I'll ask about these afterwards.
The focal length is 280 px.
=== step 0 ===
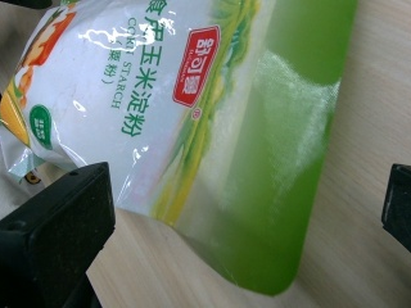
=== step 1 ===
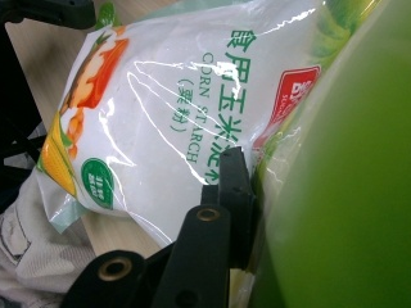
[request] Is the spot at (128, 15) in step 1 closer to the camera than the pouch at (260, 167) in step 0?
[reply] No
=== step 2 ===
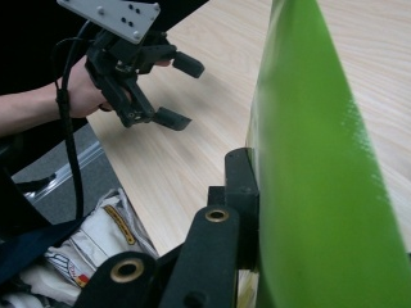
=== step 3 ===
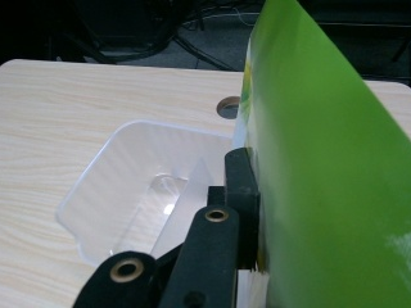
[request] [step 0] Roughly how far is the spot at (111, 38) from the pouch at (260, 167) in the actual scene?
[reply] 108 millimetres
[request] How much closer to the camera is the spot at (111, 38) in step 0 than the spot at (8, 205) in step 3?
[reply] 245 millimetres
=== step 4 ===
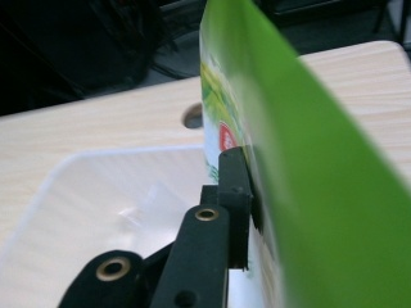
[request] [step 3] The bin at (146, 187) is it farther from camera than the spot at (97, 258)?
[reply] Yes
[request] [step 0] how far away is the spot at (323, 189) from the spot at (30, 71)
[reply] 166 millimetres
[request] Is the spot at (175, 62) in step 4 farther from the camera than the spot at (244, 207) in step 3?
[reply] Yes
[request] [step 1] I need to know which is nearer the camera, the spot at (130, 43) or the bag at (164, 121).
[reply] The bag at (164, 121)
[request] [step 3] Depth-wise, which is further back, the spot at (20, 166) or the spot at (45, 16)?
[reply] The spot at (45, 16)
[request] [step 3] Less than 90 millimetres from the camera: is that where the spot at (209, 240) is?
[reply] Yes
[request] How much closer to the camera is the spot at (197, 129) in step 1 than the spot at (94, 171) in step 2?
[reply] 1191 millimetres
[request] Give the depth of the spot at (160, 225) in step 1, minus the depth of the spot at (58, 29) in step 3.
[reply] -1380 millimetres
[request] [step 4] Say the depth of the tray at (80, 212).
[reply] 271 millimetres
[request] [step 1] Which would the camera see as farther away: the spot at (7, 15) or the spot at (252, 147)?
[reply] The spot at (7, 15)
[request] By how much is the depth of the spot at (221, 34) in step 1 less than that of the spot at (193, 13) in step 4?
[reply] 1735 millimetres
